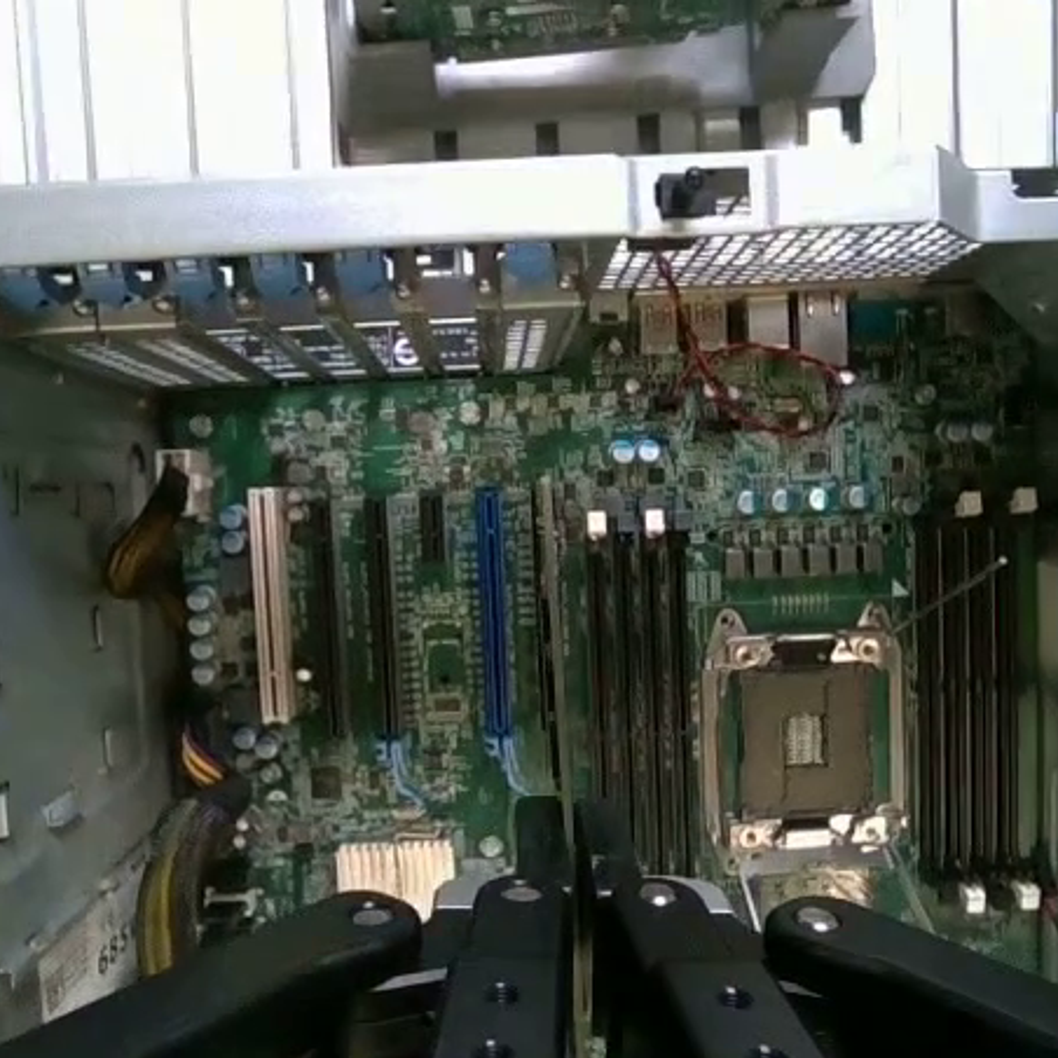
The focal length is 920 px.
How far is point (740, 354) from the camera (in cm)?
34.2
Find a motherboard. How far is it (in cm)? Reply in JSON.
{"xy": [729, 609], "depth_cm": 35.0}
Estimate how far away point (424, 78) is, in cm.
33.8
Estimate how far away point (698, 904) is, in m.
0.111
